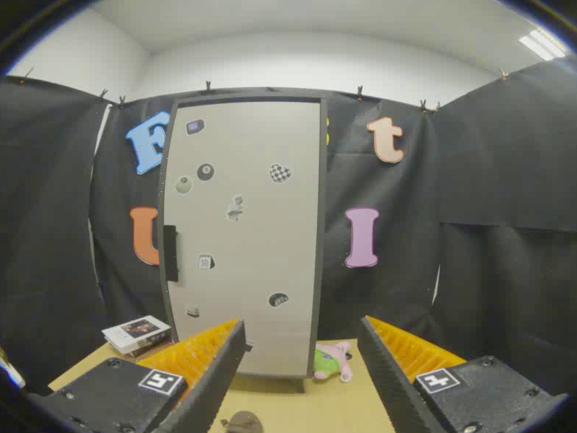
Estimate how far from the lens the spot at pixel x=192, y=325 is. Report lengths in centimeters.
55.1
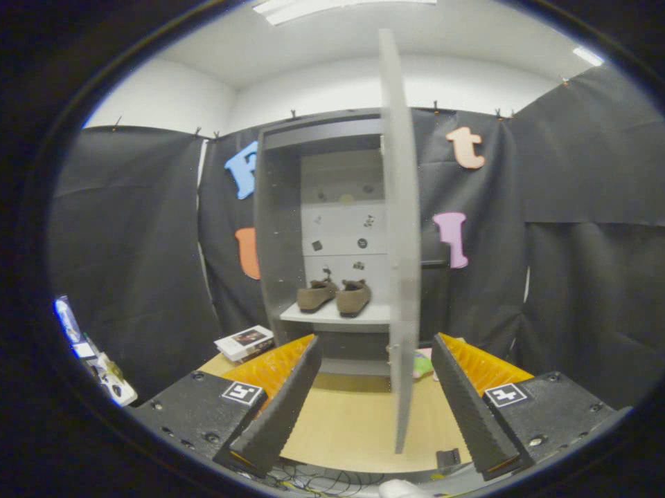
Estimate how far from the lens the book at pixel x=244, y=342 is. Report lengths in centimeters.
82.6
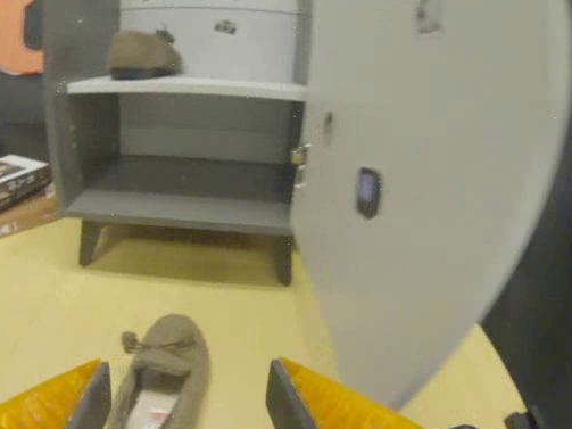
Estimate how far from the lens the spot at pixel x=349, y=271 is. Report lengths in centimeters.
30.1
